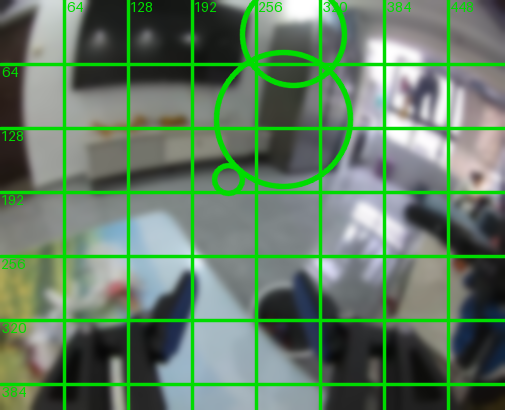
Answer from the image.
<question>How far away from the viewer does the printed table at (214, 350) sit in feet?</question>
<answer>0.8 feet</answer>
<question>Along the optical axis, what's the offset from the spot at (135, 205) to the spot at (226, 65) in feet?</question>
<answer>1.4 feet</answer>
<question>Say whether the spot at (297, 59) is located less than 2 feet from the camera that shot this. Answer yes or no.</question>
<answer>no</answer>
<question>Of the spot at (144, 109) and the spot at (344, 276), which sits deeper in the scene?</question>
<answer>the spot at (144, 109)</answer>
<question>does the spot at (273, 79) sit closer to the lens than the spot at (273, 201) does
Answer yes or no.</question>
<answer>no</answer>
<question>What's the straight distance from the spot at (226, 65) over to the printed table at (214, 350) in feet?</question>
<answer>7.1 feet</answer>
